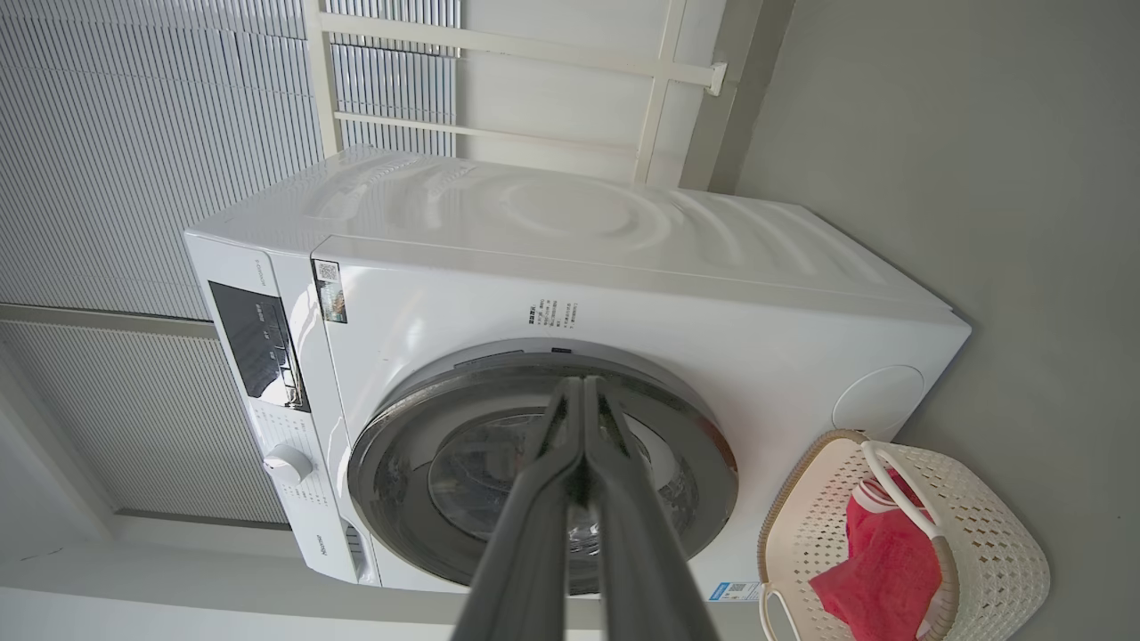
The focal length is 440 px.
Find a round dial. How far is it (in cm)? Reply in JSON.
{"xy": [286, 463], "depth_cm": 55.1}
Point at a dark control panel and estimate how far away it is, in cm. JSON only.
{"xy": [258, 343], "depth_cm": 46.3}
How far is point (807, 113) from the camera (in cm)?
85.9
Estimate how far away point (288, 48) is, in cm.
121.1
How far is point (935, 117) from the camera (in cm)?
55.6
